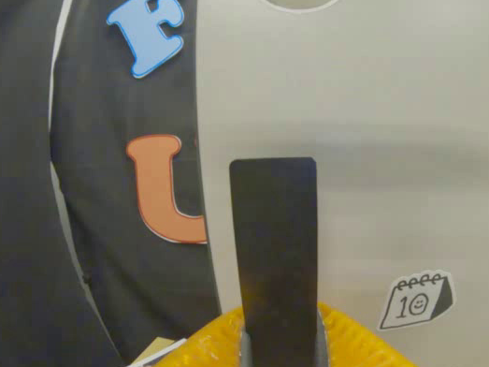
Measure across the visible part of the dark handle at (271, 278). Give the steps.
Physical size ≈ 3.2 cm
Opposite edges: (240, 280), (316, 277)
Apparent size = sqrt((316 - 240)^2 + (280 - 277)^2) = 76 px
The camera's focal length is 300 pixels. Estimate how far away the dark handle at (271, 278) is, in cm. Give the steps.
Depth = focal length * physical size / apparent size = 300 * 3.2 / 76 = 12.6 cm
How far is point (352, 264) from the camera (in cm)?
16.1
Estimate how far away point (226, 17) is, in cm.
15.1
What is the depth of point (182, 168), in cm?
67.5
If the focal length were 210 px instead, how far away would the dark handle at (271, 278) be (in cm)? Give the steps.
Depth = focal length * physical size / apparent size = 210 * 3.2 / 76 = 8.8 cm
